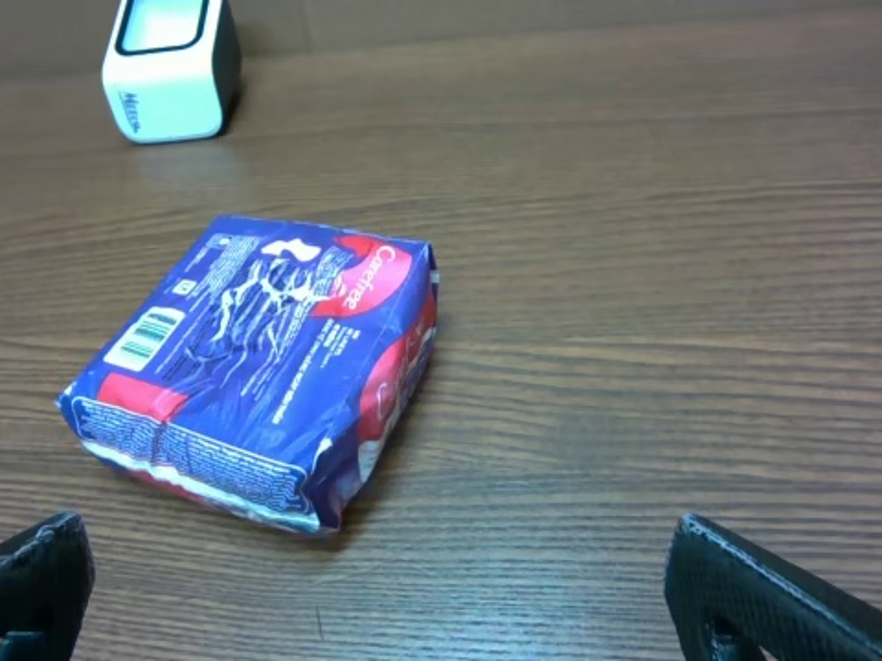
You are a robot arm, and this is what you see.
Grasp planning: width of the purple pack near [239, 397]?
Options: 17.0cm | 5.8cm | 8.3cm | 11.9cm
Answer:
11.9cm
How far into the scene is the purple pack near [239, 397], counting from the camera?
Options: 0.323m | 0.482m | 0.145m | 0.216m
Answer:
0.216m
